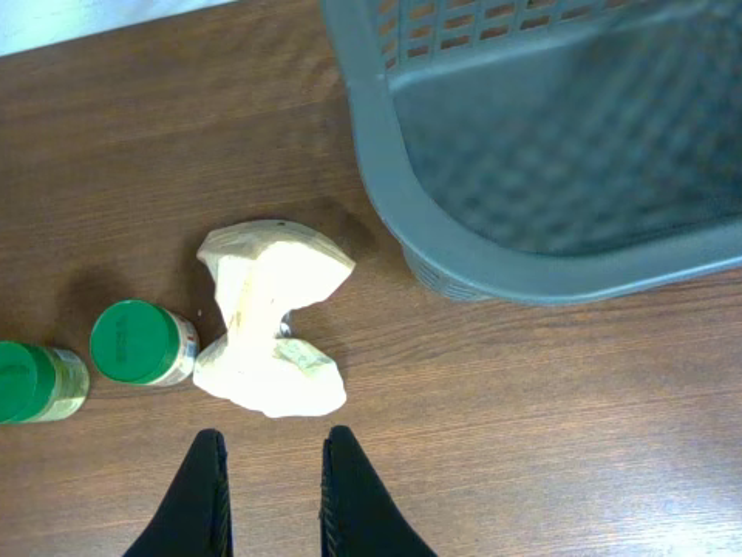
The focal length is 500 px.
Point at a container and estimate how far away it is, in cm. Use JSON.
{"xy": [25, 386], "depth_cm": 39.5}
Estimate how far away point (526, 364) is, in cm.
43.2
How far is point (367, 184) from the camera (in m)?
0.194
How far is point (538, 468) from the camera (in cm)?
41.2
